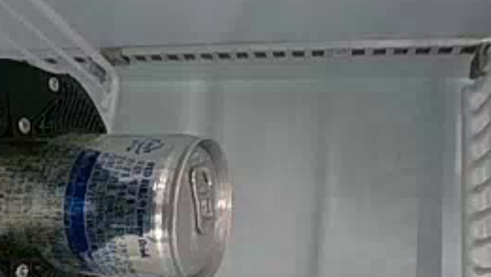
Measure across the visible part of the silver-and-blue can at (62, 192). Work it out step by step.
Physical size ≈ 4.8 cm
Opposite edges: (58, 269), (65, 135)
Size in the image = √((65 − 58)² + (269 − 135)²) = 134 px
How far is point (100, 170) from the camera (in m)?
0.136
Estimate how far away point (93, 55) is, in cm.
32.0
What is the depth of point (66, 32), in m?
0.287
